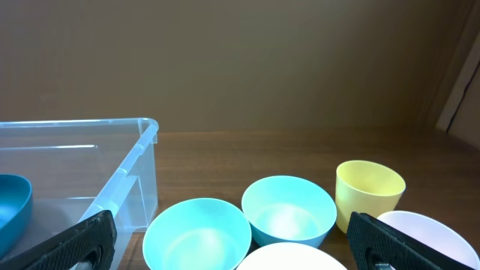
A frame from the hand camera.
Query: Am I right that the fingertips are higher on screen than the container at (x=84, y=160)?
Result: No.
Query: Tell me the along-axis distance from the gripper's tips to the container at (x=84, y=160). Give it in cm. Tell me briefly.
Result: Around 23.8 centimeters to go.
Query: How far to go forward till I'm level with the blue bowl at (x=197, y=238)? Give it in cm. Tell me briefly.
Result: Close to 16.0 centimeters.
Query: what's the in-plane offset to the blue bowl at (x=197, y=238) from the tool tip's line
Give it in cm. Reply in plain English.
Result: 5.4 centimeters to the left and 18.5 centimeters down, then it's aligned.
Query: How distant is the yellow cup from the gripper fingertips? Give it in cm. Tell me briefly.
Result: 30.8 centimeters in a straight line.
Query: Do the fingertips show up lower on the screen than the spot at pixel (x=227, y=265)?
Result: No.
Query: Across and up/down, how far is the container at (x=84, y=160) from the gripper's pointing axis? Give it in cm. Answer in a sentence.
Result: Aligning the claw with the container at (x=84, y=160) in gripper coordinates takes 23.1 centimeters to the left and 11.4 centimeters down.
